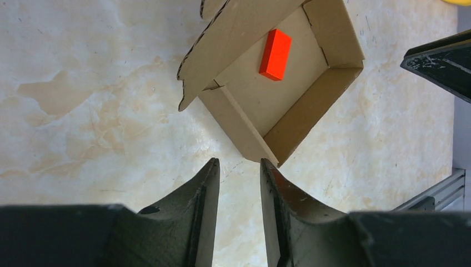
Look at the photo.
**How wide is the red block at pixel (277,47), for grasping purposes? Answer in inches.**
It's about 1.1 inches across.

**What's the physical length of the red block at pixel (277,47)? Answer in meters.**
Roughly 0.052 meters at its longest.

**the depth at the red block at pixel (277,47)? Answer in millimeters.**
I'd say 259 millimeters.

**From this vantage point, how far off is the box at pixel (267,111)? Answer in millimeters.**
Its depth is about 275 millimeters.

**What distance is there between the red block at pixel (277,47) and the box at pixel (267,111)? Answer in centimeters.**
About 7.1 centimeters.

